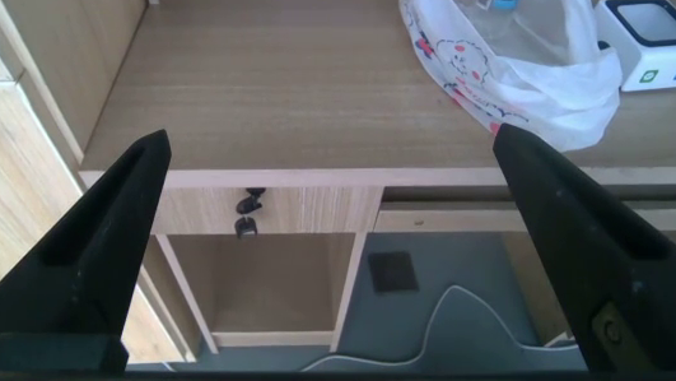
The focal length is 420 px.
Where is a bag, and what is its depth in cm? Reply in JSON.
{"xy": [516, 61], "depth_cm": 40.2}
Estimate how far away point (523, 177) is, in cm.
11.3
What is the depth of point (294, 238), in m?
1.034
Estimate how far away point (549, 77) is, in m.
0.391
